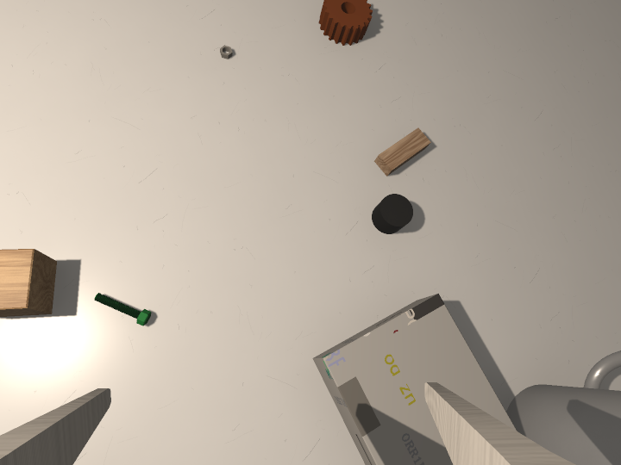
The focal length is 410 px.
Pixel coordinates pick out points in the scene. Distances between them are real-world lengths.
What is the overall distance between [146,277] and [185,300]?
33 mm

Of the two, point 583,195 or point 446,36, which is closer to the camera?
point 583,195

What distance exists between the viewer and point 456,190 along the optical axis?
370mm

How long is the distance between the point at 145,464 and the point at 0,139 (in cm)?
25.8

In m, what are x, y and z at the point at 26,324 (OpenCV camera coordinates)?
(-0.192, 0.062, 0.278)

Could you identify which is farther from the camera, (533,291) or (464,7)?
(464,7)

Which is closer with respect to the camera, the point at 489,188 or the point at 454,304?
the point at 454,304

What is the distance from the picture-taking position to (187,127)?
0.341 meters

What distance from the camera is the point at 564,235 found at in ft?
1.236

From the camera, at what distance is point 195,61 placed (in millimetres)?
360

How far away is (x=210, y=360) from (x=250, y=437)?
5.9cm

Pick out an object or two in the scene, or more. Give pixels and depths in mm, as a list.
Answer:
- bolt (125, 309): 286 mm
- cap (392, 213): 328 mm
- nut (226, 49): 367 mm
- gear (345, 20): 376 mm
- mug (573, 418): 260 mm
- block (26, 282): 252 mm

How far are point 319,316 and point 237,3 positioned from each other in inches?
11.74

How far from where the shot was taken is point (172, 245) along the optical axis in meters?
0.311

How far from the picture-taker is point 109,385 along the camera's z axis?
0.908ft

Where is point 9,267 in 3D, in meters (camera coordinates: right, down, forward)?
(-0.184, 0.021, 0.253)

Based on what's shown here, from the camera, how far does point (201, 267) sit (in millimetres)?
310

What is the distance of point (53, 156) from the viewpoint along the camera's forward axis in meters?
0.314
